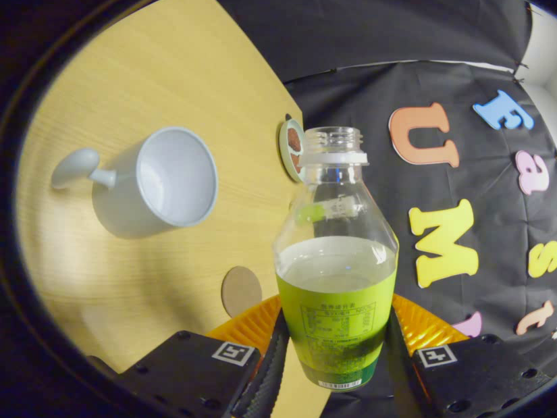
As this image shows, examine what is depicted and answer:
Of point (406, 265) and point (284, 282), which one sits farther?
point (406, 265)

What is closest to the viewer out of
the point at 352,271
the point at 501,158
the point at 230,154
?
the point at 352,271

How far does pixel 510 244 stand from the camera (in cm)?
49.0

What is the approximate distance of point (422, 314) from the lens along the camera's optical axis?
0.086 m

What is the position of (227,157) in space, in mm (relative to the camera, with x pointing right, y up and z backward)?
(-103, 109, -400)

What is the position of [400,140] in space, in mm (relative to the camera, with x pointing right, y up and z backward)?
(450, 311, -697)

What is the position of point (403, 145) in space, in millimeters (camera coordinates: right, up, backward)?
(459, 285, -694)

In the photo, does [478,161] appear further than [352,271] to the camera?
Yes

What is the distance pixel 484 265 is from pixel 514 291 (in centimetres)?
28.7

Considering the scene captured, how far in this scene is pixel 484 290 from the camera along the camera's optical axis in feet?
1.713

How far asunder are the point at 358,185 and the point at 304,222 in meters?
0.033

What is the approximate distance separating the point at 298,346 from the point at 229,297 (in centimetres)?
22.1

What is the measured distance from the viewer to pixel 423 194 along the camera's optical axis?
0.666 m

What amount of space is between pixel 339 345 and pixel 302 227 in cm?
7.5

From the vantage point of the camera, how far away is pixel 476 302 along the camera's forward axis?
20.81 inches

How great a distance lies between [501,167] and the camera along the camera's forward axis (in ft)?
1.723

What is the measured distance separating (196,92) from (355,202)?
37.5 centimetres

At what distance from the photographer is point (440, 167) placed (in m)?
0.643

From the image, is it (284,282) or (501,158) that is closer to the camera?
(284,282)

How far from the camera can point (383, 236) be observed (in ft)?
0.294

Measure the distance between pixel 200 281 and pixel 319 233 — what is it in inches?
10.31

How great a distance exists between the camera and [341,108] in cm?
76.9

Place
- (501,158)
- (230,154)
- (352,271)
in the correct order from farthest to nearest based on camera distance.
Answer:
(501,158) → (230,154) → (352,271)
